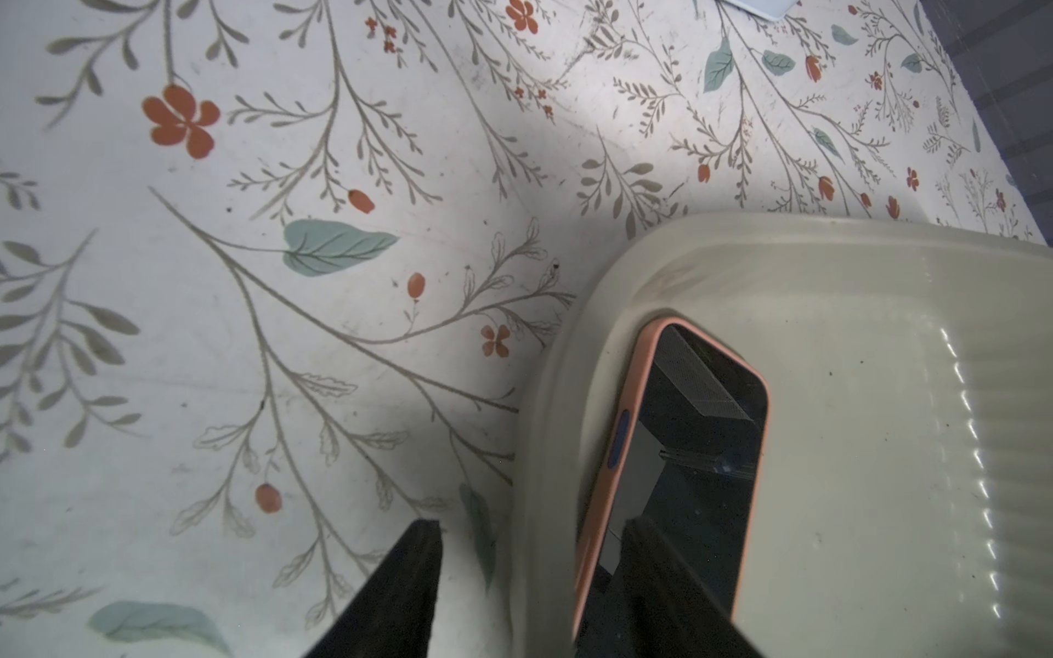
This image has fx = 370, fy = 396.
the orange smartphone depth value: 139mm
